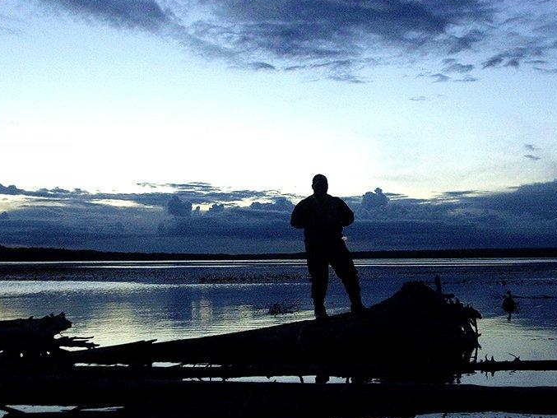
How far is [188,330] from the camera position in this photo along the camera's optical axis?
72.8 ft

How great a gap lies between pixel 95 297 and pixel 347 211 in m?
30.9

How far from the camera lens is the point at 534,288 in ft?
152

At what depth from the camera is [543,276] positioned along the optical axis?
68181mm

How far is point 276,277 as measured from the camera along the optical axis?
73.4 meters

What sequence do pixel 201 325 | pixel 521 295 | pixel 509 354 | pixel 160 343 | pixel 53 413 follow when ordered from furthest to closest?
pixel 521 295
pixel 201 325
pixel 509 354
pixel 160 343
pixel 53 413

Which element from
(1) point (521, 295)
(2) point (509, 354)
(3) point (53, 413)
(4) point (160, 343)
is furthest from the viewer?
(1) point (521, 295)

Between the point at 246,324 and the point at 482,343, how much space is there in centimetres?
867

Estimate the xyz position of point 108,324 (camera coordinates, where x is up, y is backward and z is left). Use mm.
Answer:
(-4096, -24573, 5980)

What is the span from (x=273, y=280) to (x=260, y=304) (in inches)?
1194

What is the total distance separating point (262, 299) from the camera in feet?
127

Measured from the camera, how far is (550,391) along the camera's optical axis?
5.27 m

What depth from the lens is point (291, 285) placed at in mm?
56197

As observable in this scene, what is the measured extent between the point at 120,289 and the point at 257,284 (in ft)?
41.4

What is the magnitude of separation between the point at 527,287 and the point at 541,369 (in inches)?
1678

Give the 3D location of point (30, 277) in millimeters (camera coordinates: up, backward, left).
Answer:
(-7158, -72709, 25615)

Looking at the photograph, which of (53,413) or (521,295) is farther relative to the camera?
(521,295)

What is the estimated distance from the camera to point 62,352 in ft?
31.1

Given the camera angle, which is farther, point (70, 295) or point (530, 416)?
point (70, 295)

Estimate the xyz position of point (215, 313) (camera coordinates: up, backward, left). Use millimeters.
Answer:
(-4434, -28972, 2604)

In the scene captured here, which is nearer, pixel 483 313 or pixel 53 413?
pixel 53 413

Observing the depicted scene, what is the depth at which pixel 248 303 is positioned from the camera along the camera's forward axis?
35.6 metres

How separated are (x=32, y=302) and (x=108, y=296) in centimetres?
547
